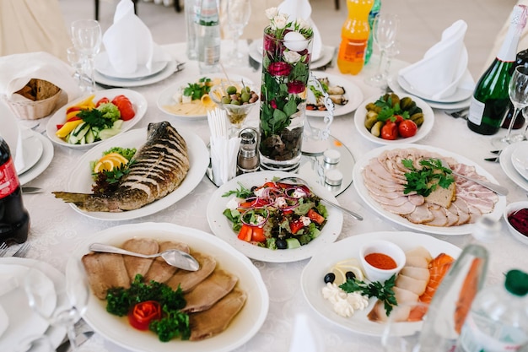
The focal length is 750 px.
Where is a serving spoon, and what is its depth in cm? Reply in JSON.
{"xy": [166, 255], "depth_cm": 129.2}
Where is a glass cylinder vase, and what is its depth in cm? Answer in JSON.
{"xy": [282, 98], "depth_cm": 145.9}
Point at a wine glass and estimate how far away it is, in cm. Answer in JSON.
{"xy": [383, 44], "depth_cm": 184.9}
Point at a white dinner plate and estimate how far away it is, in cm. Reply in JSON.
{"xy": [352, 251], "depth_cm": 134.9}
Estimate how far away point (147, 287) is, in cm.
123.1
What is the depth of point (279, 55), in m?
1.414
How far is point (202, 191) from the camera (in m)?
1.504
